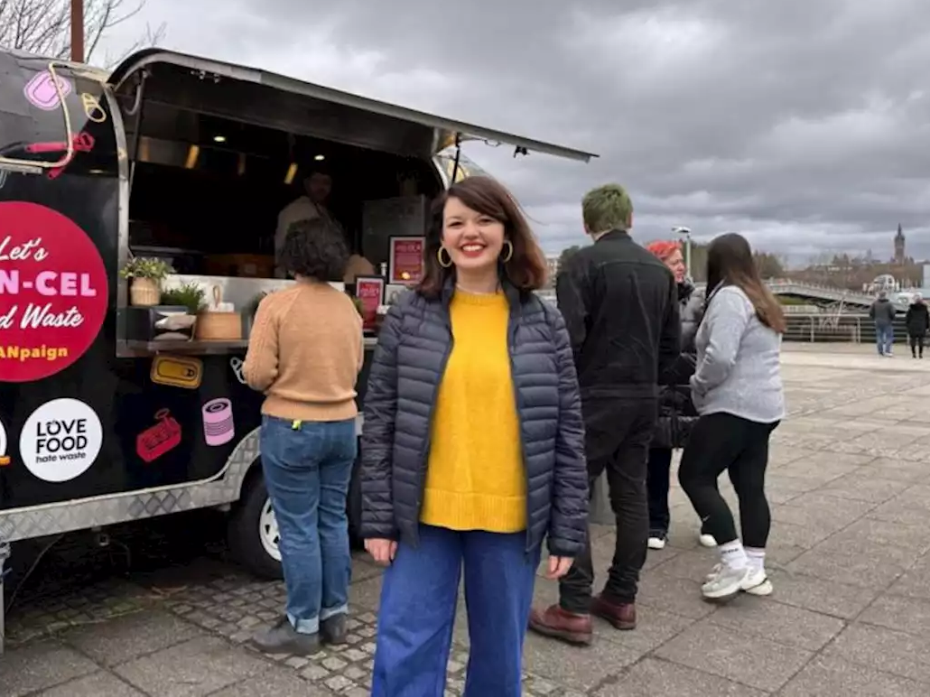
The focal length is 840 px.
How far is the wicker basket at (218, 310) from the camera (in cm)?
423.4
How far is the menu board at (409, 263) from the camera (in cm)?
658.6
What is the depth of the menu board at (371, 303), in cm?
573.0
